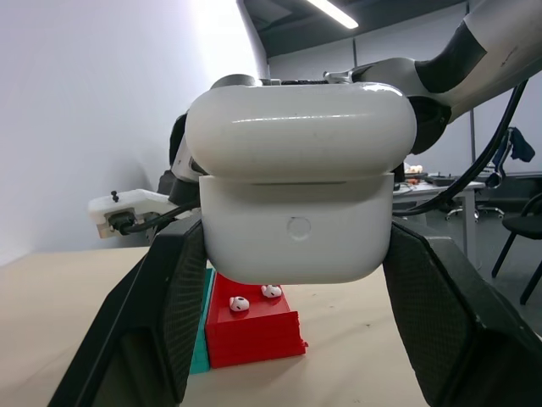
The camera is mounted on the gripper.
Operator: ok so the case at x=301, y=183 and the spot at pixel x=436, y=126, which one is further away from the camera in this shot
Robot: The spot at pixel x=436, y=126.
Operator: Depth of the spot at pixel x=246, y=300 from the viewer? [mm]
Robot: About 323mm.
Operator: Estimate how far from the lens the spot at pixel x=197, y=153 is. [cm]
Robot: About 7.7cm.
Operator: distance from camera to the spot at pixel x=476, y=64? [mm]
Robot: About 261mm.
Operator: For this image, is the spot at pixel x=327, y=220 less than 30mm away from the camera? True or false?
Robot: False.
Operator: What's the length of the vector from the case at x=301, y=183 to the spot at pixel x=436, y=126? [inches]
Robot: About 10.3in.
